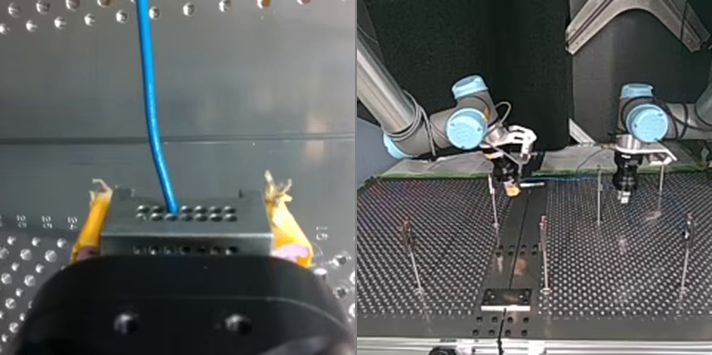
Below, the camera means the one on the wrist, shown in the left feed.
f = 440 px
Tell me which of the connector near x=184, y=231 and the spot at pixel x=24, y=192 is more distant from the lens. The spot at pixel x=24, y=192
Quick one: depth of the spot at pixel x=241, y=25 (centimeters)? 26.1 centimeters
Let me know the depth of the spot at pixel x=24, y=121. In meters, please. 0.321 meters
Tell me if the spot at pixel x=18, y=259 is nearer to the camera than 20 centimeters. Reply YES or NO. NO
